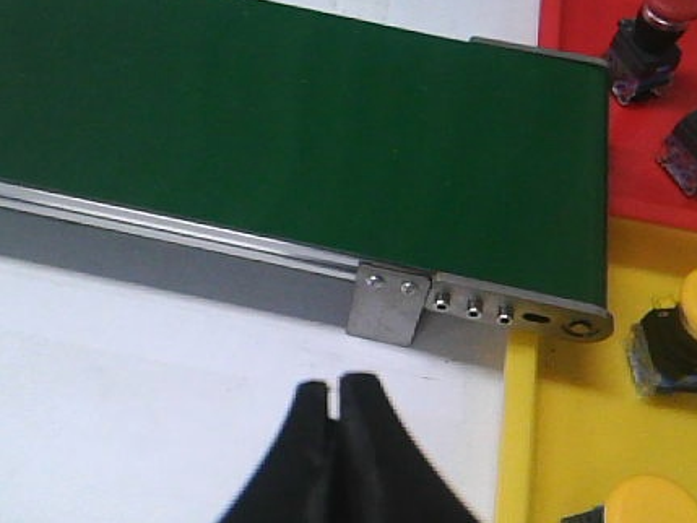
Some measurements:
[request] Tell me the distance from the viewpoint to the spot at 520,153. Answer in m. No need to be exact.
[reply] About 0.39m.
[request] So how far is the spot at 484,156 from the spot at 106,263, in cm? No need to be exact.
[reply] About 20cm.
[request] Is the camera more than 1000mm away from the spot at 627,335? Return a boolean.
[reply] False
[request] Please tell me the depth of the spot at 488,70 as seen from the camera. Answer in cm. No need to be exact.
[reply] About 42cm.
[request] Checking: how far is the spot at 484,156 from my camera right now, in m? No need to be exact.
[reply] About 0.39m.
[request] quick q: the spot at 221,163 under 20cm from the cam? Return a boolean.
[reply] False
